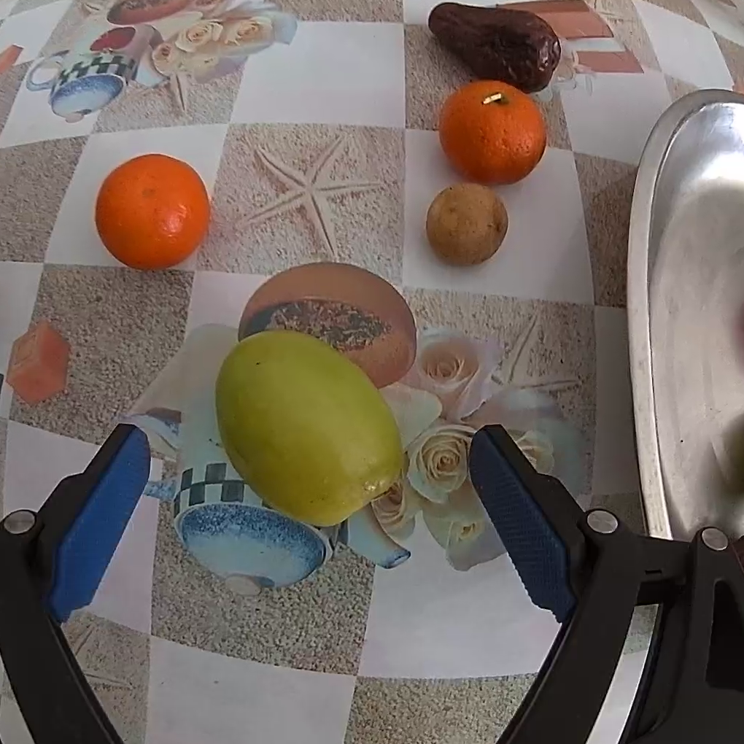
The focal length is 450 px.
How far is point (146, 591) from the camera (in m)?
0.114
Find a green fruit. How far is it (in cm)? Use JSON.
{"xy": [306, 427], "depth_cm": 9.3}
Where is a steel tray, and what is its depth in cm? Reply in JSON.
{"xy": [683, 319], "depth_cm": 11.7}
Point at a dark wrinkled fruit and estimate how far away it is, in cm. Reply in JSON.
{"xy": [513, 46], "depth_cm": 12.5}
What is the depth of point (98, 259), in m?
0.148
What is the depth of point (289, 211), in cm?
14.4
